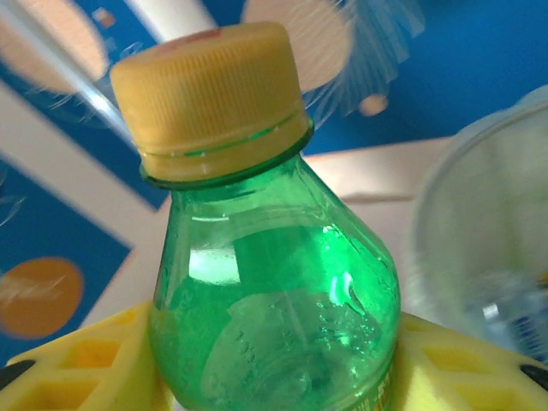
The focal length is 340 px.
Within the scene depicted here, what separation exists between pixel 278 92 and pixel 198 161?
23 mm

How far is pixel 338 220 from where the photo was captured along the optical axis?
0.080m

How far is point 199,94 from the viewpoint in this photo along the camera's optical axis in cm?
6.6

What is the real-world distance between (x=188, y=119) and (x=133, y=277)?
86.7 centimetres

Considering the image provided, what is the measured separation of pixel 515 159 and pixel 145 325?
0.348 meters

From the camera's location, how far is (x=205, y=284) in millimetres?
74

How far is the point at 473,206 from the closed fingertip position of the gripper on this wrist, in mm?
296

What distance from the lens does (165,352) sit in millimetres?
70

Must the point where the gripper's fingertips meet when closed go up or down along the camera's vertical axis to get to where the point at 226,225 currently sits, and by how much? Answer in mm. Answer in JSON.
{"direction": "up", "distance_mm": 29}

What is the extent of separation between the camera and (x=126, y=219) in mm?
833

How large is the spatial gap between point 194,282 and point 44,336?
2.643 feet

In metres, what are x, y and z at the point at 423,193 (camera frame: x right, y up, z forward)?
(0.130, 0.010, 0.289)

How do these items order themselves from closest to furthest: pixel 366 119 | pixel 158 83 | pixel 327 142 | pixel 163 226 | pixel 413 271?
pixel 158 83
pixel 413 271
pixel 366 119
pixel 327 142
pixel 163 226

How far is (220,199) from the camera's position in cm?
7.4

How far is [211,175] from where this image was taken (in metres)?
0.071

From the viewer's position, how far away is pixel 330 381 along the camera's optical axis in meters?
0.069

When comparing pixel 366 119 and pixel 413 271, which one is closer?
pixel 413 271

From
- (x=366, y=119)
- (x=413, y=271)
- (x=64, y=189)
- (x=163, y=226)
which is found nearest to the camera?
(x=413, y=271)

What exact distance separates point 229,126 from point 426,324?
0.213 ft

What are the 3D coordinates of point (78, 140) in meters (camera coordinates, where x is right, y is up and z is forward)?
(-0.436, 0.145, 0.751)

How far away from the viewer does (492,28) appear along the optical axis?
38.1 cm

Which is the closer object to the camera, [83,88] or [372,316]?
[372,316]

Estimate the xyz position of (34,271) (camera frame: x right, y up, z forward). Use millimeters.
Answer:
(-485, -135, 680)

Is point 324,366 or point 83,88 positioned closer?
point 324,366

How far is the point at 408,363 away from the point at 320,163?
25.40 inches

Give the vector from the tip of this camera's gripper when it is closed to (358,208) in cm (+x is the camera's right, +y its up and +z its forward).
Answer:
(18.0, 2.7, 61.8)

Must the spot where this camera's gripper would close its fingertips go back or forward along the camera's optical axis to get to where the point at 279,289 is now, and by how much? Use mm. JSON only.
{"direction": "back", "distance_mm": 21}
